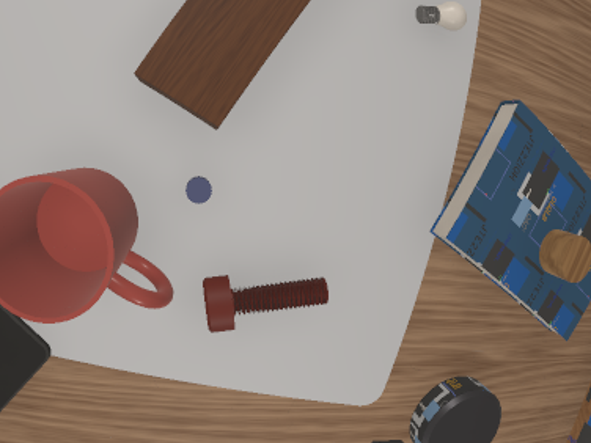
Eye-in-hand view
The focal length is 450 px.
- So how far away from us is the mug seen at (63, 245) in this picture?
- Roughly 284 mm from the viewpoint.
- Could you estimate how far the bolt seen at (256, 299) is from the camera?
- Roughly 296 mm from the viewpoint.
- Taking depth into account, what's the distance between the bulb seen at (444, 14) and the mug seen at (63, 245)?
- Close to 322 mm.
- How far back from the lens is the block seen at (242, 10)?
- It's about 259 mm away.
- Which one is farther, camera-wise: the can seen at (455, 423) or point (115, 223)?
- The can seen at (455, 423).
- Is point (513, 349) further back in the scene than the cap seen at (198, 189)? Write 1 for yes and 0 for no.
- 1
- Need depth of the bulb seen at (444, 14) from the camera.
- 302 mm or so.
